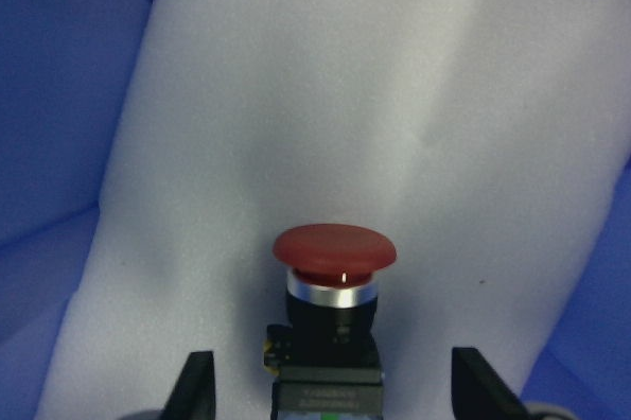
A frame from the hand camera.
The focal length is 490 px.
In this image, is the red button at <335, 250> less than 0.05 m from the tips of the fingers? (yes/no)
Yes
